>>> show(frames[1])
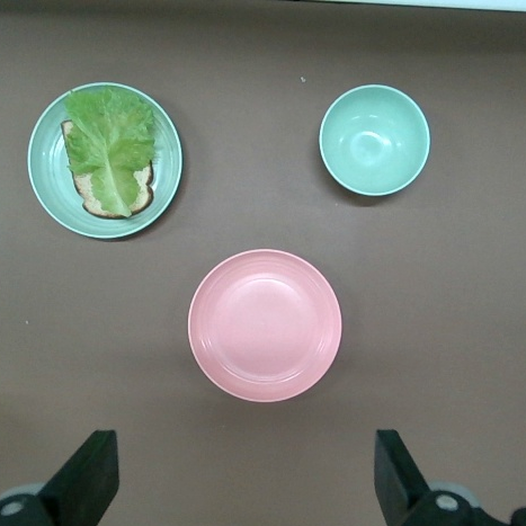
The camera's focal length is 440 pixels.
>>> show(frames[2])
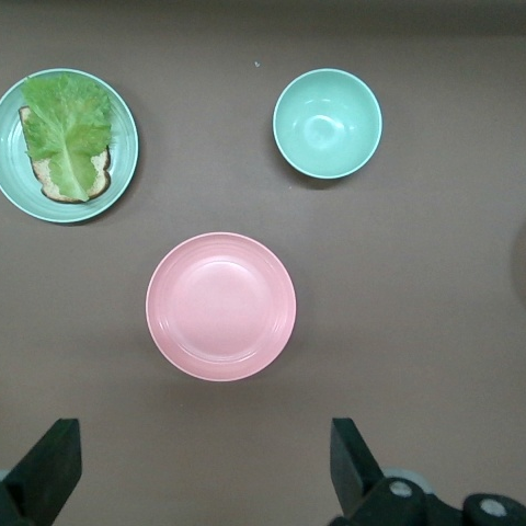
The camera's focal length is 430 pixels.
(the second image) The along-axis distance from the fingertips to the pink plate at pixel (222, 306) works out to 0.416 meters.
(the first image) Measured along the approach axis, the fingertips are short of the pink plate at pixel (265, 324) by 0.418 meters.
